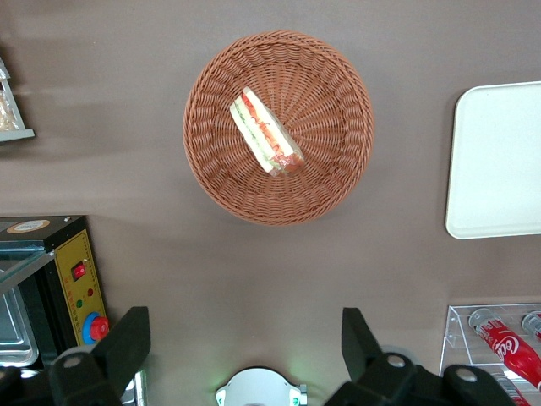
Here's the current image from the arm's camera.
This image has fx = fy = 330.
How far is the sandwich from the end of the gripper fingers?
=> 33.2 centimetres.
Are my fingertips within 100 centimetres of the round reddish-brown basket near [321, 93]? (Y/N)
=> Y.
